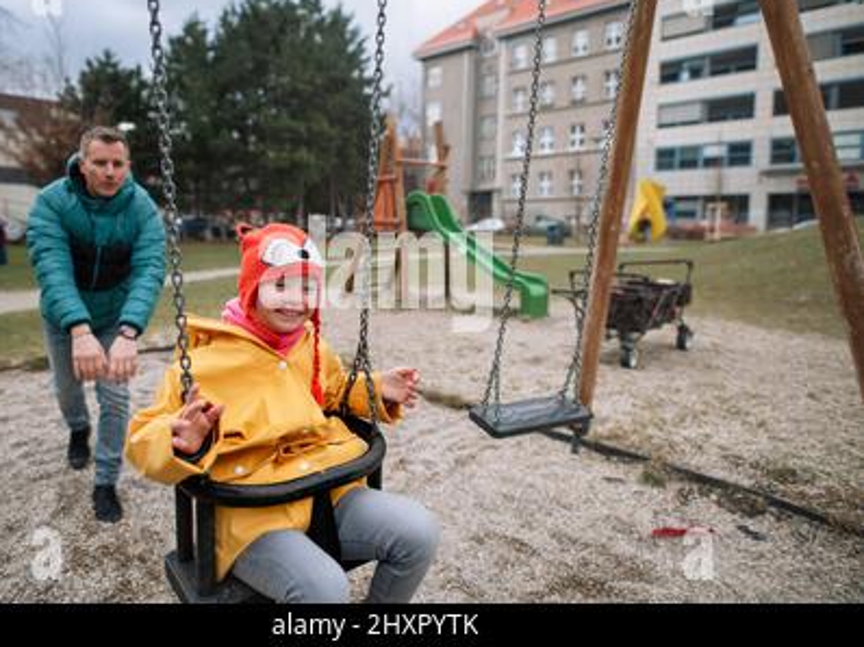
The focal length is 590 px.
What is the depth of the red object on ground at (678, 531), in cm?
258.0
